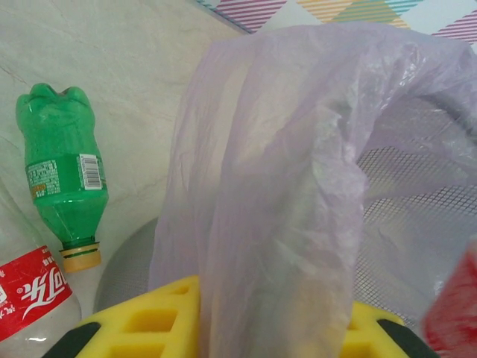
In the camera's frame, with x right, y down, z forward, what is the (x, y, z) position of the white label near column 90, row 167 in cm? (-12.6, -1.1, 25.4)
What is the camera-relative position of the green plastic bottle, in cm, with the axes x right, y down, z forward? (-14.1, -0.7, 24.2)
